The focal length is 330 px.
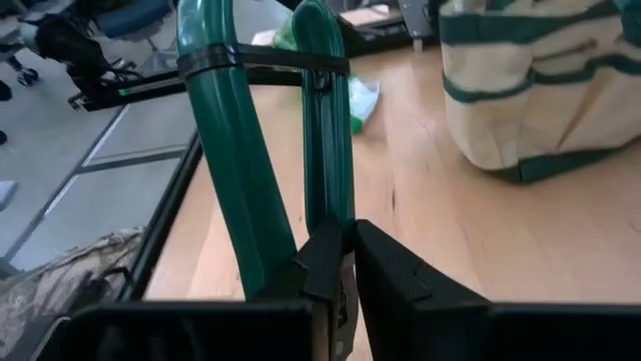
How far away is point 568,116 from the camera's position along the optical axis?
0.786 ft

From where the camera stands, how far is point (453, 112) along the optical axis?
25.9 cm

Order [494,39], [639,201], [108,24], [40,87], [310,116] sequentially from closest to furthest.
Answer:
[310,116] → [494,39] → [639,201] → [108,24] → [40,87]

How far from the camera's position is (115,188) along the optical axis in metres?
1.850

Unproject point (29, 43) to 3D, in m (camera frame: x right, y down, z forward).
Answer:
(-0.451, -0.210, 0.502)

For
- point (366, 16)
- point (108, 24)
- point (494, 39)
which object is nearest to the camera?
point (494, 39)

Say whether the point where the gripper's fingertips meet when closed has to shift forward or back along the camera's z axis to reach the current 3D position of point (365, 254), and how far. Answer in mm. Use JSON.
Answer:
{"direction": "back", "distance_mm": 22}

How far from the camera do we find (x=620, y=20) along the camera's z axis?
7.00 inches

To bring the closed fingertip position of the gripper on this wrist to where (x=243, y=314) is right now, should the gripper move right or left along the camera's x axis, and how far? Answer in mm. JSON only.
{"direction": "left", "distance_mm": 19}

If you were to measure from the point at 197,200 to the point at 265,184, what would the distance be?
0.990 feet

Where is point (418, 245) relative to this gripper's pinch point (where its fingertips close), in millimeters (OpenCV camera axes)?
(69, 35, 152)

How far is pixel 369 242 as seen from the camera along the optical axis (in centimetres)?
8.7

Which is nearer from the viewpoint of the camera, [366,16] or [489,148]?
[489,148]

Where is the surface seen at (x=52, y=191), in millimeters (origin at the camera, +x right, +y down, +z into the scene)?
(-1661, 78, 2004)

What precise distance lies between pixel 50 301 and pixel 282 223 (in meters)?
0.599

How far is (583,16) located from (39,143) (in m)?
3.312

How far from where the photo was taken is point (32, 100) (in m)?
3.214

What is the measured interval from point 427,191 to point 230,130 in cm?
24.5

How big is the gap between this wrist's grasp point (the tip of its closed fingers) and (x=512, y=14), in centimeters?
17.6

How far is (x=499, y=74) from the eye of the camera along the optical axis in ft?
0.693

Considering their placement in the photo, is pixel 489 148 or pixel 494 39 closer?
pixel 494 39

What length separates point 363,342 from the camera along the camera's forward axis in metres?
0.220

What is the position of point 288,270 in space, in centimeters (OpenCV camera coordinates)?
(-0.7, 2.0, 7.0)

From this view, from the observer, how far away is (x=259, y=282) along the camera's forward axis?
0.286 ft

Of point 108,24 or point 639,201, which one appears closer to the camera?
point 639,201

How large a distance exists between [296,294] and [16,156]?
3324 mm

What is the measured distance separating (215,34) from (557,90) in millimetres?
240
